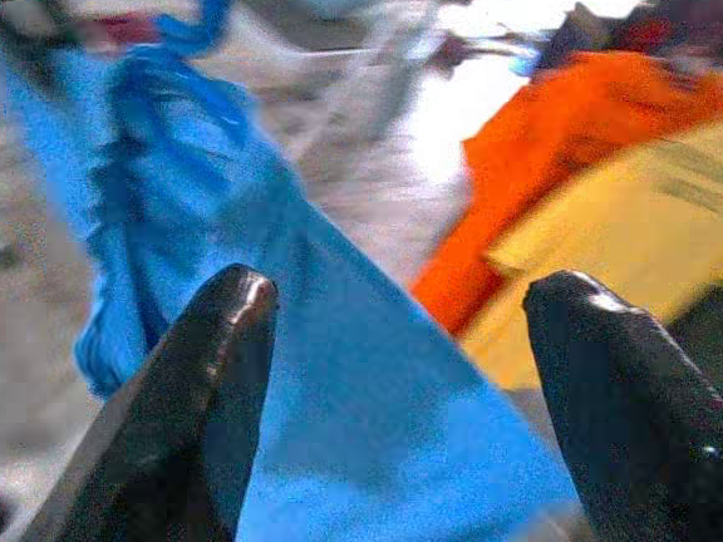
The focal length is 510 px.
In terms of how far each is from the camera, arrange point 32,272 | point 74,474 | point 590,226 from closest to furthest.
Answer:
point 74,474
point 590,226
point 32,272

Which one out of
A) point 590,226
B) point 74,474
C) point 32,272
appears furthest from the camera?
point 32,272

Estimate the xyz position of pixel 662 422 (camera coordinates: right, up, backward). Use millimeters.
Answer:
(37, -18, -61)

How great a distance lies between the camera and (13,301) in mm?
881

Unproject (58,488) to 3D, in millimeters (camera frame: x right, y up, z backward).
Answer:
(-35, -25, -59)

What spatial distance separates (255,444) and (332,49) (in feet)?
3.355

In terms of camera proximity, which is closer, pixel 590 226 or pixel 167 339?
pixel 167 339

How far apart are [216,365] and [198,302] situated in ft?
0.059

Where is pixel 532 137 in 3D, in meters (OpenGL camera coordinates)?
(0.207, 0.161, -0.608)

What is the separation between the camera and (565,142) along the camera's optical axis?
607 mm

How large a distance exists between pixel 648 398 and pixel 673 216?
664 mm

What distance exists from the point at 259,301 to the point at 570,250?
2.019 feet

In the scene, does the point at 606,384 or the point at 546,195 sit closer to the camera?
the point at 606,384

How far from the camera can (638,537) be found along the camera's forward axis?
0.065 m

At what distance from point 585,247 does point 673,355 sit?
2.023ft

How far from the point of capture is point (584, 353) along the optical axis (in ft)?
0.260

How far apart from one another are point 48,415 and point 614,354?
0.948 meters

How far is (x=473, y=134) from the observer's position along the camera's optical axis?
64.7 cm

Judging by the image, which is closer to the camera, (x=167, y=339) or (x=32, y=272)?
(x=167, y=339)

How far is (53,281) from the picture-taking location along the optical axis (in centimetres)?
91.7

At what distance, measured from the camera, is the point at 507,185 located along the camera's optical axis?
2.143 ft

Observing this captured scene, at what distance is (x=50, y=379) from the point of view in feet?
2.764

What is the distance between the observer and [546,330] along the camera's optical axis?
95 mm
